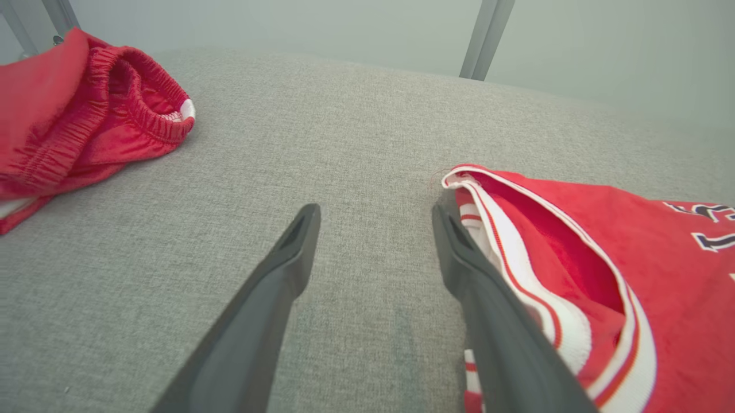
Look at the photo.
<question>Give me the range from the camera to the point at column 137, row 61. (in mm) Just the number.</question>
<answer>200</answer>
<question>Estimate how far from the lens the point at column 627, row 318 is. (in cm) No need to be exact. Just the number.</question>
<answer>11</answer>
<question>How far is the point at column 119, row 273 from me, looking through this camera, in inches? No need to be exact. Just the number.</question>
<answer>6</answer>
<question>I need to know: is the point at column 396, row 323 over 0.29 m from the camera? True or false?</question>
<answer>False.</answer>
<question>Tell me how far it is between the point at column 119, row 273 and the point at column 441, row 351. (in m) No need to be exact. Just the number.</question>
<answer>0.17</answer>
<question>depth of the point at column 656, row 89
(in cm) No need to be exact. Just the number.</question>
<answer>68</answer>
